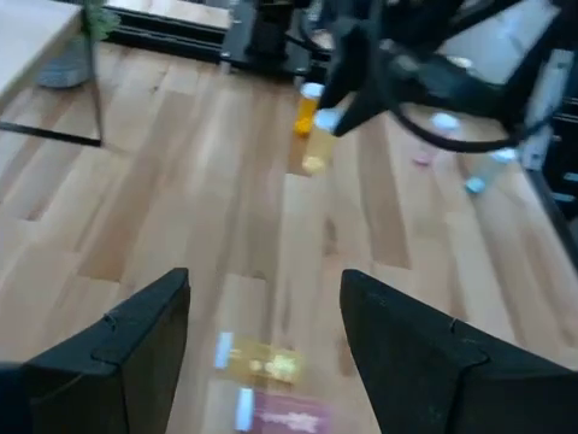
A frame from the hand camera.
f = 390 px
Operator question: how far should I jog the arm left/right and up/down to center on the yellow bottle seen at (305,109) (centimeters)? Use a full sentence.
Pointing the fingers straight at the yellow bottle seen at (305,109) calls for a shift of 7.0 centimetres right and 2.1 centimetres up.
what depth is the yellow bottle seen at (305,109) at
Report lengths in centimeters. Use a full sentence.
In camera coordinates, the yellow bottle seen at (305,109) has a depth of 46.6 centimetres.
